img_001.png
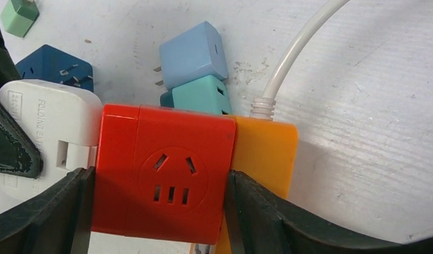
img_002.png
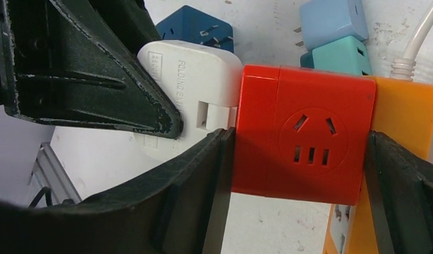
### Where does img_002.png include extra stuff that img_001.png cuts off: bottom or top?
bottom

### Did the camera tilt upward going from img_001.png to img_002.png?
no

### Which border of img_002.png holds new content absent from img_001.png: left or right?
left

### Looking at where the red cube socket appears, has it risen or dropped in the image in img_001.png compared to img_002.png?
dropped

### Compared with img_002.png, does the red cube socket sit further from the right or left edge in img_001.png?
right

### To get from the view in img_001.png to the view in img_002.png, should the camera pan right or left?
left

